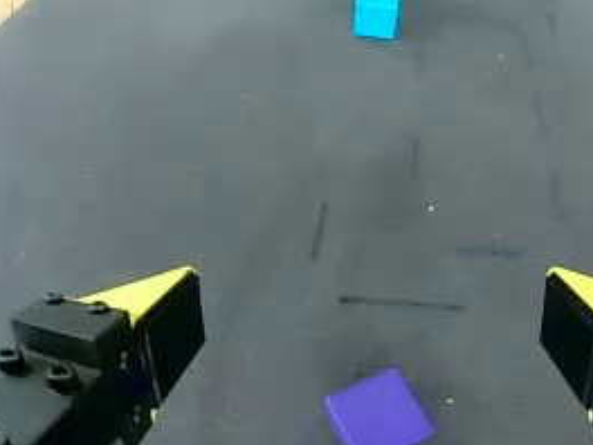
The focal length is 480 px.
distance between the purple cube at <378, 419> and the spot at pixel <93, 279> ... 15.2 centimeters
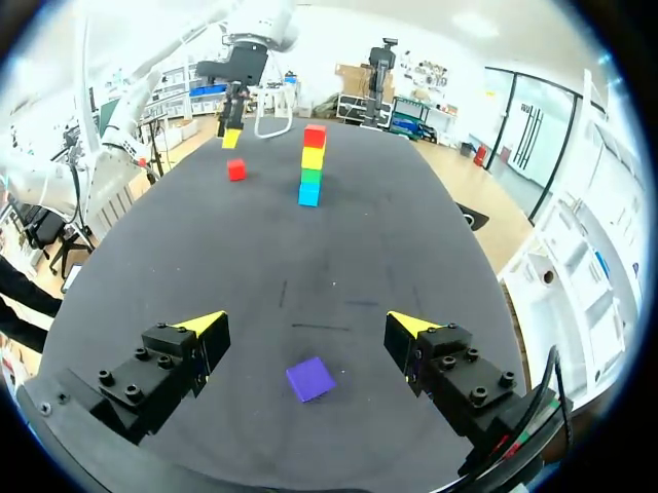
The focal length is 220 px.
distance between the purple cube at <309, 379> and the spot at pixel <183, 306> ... 15.6 centimeters
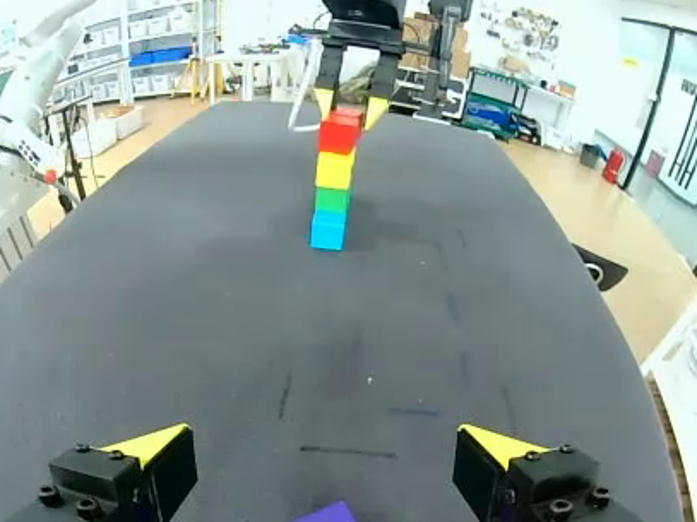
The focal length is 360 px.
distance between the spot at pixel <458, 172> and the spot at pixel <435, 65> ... 228.6 centimeters
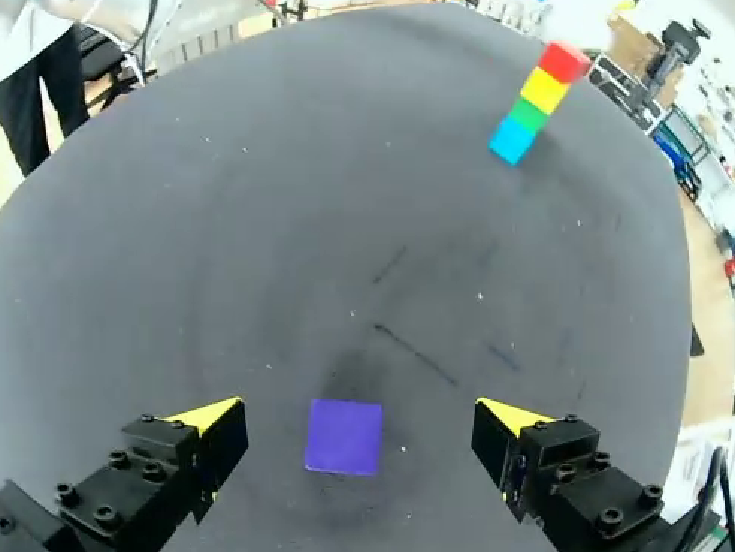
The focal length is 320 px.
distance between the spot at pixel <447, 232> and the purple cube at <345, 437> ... 14.4 centimeters
